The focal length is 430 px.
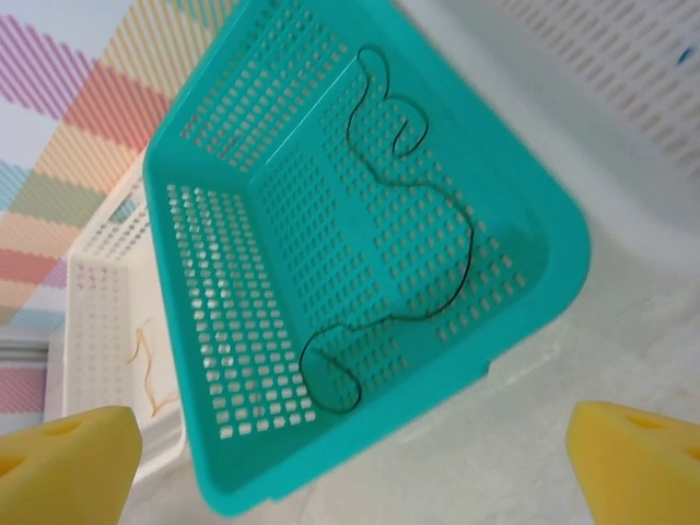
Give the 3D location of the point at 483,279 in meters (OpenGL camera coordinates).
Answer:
(0.091, -0.010, -0.280)

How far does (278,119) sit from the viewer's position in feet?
1.40

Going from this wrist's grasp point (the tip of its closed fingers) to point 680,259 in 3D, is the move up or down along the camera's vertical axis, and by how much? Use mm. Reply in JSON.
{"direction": "up", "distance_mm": 37}

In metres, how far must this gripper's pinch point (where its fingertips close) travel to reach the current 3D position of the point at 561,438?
0.20

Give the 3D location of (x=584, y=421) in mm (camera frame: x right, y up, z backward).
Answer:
(49, -32, -87)

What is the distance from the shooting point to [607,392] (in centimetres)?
22.5

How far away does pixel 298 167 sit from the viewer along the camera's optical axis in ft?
1.39

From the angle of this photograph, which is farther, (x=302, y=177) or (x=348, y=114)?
(x=302, y=177)

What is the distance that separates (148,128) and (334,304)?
299mm

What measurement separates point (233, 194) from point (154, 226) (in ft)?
0.33

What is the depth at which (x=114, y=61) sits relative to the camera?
39.6cm

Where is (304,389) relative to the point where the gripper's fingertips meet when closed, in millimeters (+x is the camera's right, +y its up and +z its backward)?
(-34, -65, -249)

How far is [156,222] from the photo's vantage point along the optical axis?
14.87 inches

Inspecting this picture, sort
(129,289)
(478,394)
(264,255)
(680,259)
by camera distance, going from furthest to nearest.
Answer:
1. (129,289)
2. (264,255)
3. (478,394)
4. (680,259)

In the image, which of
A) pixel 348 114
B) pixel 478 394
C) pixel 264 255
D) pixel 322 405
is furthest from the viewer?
pixel 264 255

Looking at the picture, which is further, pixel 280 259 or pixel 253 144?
pixel 253 144

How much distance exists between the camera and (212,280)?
1.197 feet

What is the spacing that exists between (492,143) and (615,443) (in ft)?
0.43

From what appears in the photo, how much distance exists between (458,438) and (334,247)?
0.18 metres

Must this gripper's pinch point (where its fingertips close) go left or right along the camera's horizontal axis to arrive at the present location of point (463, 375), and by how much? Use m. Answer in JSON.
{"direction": "right", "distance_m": 0.046}

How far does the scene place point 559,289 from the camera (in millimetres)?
153

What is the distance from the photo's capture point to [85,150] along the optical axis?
47.5 centimetres

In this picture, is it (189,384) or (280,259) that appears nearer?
(189,384)

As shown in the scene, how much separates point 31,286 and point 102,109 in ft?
1.30

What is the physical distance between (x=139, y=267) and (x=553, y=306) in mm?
592

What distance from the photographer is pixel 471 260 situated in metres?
0.28

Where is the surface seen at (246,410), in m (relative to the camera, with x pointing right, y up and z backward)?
(-0.070, -0.104, -0.304)
